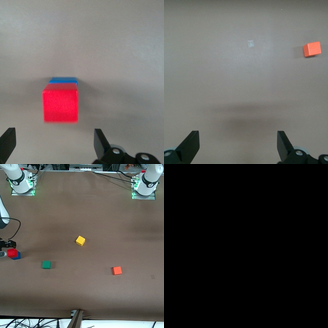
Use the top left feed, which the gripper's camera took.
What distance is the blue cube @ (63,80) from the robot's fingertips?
110 mm

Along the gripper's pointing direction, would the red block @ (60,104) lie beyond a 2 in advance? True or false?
false

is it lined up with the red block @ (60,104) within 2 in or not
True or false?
true

